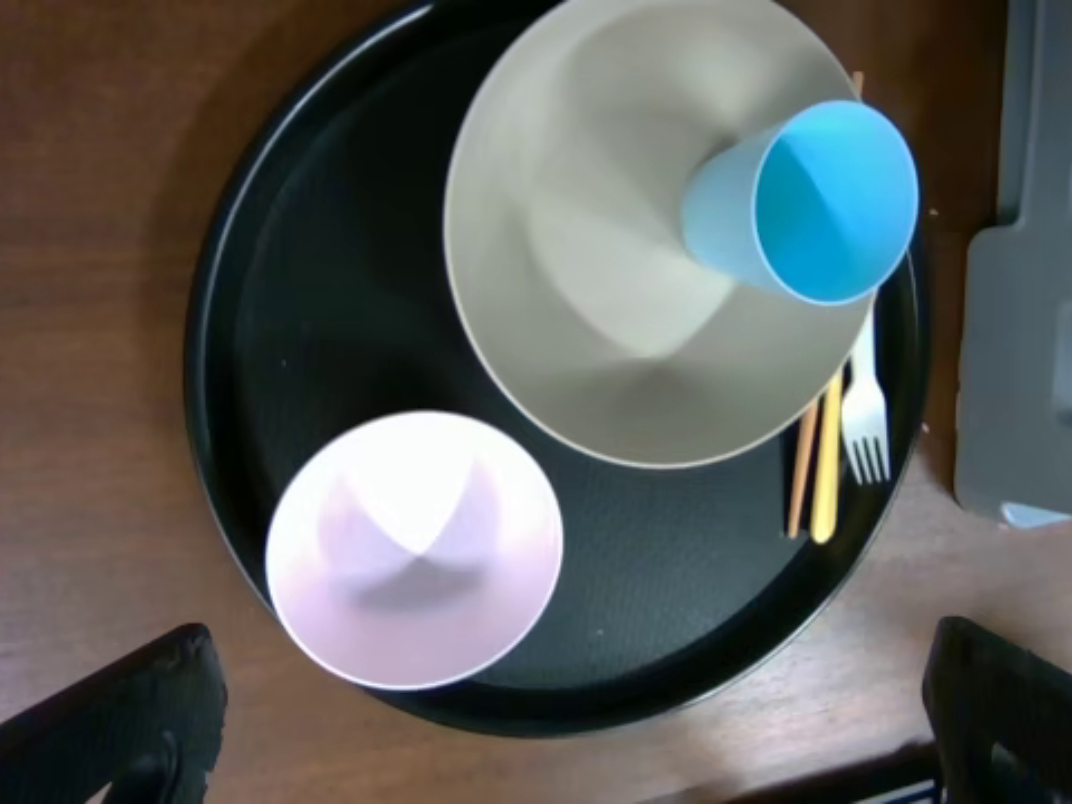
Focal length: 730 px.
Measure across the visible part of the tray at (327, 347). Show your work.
Real span ~ 35.0 cm
Edges: (272, 114), (692, 701)
Apparent span = sqrt((692 - 272)**2 + (701 - 114)**2) = 722 px
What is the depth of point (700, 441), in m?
0.337
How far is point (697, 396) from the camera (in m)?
0.359
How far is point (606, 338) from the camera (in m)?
0.357
